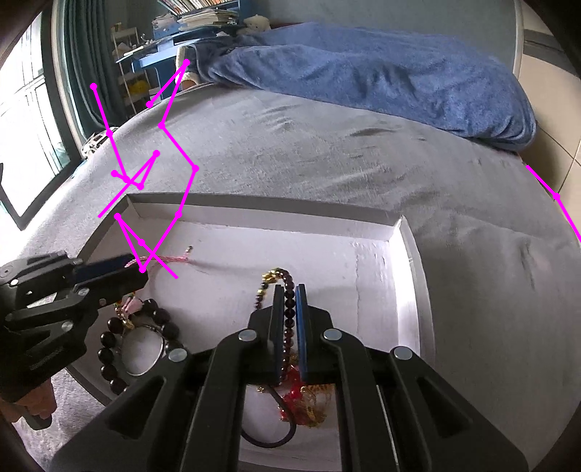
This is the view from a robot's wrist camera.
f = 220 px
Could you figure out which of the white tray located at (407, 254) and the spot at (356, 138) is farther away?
the spot at (356, 138)
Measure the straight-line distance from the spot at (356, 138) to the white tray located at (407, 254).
28.7 cm
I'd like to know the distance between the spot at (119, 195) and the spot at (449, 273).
44.5 cm
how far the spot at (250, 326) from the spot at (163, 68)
196.6 cm
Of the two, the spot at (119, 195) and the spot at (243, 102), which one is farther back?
the spot at (243, 102)
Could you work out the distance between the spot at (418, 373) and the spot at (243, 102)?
68.0 cm
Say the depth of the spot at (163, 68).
115.2 cm
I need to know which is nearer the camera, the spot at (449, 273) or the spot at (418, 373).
the spot at (418, 373)
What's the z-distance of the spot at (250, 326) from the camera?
8.8 cm
